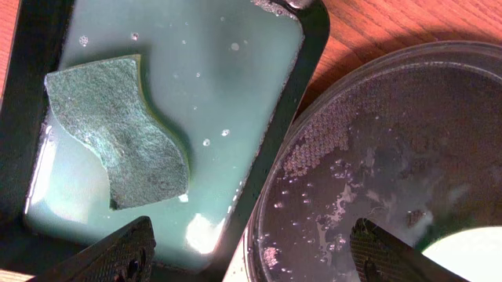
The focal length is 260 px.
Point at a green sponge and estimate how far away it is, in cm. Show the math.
Position in the image: (118, 128)
Edges: (86, 64), (151, 203)
Apparent span = sqrt((151 - 86)^2 + (203 - 64)^2) = 153 px
True span ≈ 11.4 cm
Distance from the camera = focal length * true span / apparent span = 260 * 11.4 / 153 = 19.4 cm
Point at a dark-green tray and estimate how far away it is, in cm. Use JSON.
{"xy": [234, 93], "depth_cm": 21.6}
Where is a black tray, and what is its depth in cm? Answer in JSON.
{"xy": [376, 157], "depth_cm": 24.3}
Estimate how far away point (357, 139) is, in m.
0.236
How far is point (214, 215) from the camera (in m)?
0.244
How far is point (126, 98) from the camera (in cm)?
18.7
